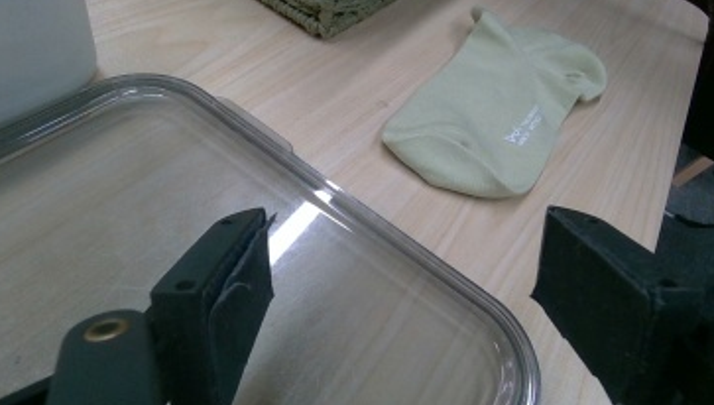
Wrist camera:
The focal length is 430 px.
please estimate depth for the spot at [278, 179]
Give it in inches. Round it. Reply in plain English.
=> The camera is separated from the spot at [278, 179] by 7 in.
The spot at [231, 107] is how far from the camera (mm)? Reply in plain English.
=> In this image, the depth of the spot at [231, 107] is roughly 192 mm.
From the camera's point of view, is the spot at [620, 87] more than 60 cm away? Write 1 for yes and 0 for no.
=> 0
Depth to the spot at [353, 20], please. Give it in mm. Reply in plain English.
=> In this image, the depth of the spot at [353, 20] is roughly 249 mm.
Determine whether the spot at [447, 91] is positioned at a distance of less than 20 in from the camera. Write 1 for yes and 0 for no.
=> 1
